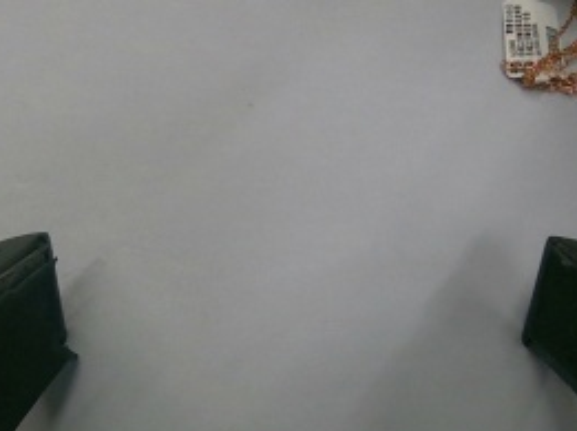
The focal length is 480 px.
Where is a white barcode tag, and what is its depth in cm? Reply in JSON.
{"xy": [527, 38], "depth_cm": 12.9}
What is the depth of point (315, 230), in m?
0.106
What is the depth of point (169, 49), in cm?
12.4
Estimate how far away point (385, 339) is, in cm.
9.7
